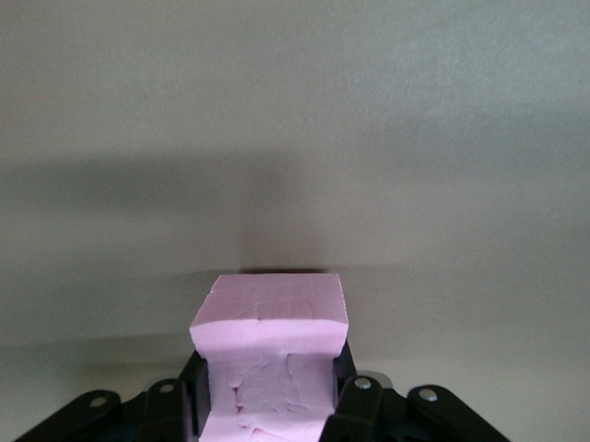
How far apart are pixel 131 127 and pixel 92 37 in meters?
0.045

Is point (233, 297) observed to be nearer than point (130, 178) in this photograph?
Yes

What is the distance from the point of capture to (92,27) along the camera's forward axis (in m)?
0.171

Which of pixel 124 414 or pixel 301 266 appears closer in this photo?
pixel 124 414

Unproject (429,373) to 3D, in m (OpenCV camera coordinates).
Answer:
(0.080, 0.092, 0.216)

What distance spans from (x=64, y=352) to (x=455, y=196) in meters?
0.249

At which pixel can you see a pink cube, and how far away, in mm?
[269,318], 132 mm

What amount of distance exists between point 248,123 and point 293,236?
2.50 inches

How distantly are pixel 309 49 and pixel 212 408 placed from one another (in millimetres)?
163

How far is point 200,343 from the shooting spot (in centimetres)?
13.3

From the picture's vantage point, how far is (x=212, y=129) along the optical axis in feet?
0.596

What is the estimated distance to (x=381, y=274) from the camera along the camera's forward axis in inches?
7.88

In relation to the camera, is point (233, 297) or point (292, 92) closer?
point (233, 297)

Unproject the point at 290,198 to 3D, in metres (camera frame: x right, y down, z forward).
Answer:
(-0.003, -0.013, 0.190)

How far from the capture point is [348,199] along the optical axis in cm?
18.9

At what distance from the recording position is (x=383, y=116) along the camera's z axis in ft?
0.583

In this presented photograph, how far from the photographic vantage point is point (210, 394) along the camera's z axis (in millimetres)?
136

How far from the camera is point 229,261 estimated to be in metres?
0.200
